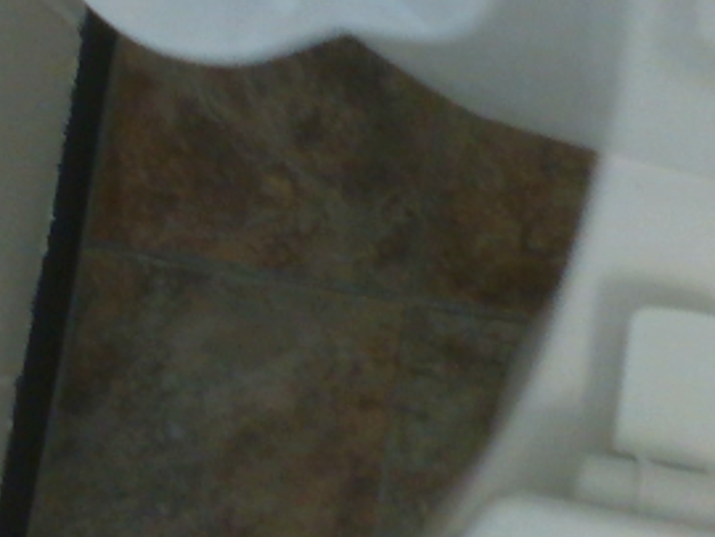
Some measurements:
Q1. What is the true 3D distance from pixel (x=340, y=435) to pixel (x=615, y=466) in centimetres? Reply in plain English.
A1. About 44.9 centimeters apart.

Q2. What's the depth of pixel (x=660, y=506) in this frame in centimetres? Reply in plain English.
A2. Pixel (x=660, y=506) sits about 49.4 centimeters away.

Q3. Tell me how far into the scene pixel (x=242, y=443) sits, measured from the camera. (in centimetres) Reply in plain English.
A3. I'd say 94.5 centimeters.

